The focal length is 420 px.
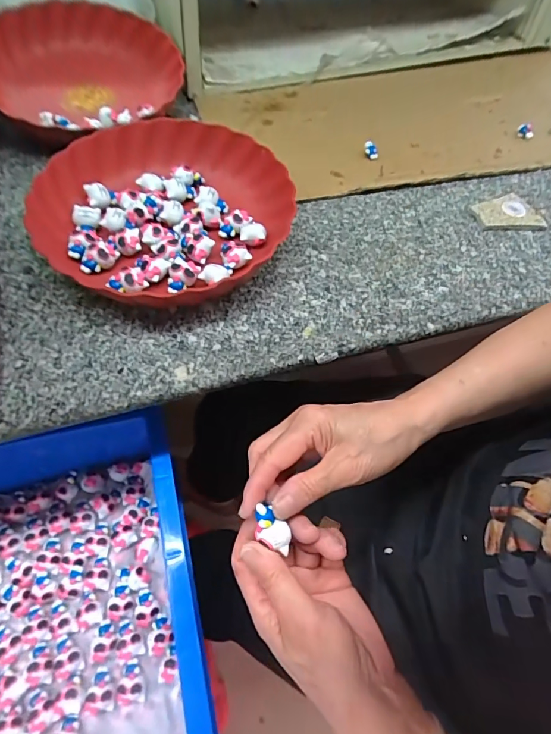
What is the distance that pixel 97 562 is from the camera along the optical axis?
0.451m

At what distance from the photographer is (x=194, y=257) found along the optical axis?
401 mm

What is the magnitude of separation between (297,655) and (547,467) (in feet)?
0.694

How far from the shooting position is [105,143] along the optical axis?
17.33 inches

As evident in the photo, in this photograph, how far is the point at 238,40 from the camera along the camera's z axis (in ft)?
2.247

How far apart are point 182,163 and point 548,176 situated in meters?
0.459

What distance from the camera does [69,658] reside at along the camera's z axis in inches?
15.66

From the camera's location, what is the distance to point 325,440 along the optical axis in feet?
0.931

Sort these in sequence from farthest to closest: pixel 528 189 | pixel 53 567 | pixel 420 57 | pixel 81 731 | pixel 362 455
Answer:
pixel 420 57 → pixel 528 189 → pixel 53 567 → pixel 81 731 → pixel 362 455

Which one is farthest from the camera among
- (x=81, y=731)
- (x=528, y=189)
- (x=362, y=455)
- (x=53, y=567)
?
(x=528, y=189)

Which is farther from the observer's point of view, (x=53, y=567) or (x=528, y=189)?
(x=528, y=189)

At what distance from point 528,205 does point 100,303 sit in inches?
19.34

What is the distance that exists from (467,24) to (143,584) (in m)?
0.910

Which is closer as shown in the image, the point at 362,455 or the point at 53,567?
the point at 362,455

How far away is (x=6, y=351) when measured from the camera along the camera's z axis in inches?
13.86

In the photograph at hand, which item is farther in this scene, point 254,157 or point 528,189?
point 528,189

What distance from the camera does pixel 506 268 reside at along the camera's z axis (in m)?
0.442

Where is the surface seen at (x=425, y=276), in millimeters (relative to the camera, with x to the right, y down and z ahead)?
(155, -94, 428)

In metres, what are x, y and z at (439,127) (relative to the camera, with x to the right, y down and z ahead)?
(0.286, -0.418, 0.724)

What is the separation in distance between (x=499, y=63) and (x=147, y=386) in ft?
2.607

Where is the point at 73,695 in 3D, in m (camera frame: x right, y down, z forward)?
(-0.187, 0.303, 0.384)

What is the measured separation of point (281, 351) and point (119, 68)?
55.7cm

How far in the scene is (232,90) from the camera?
0.588 meters
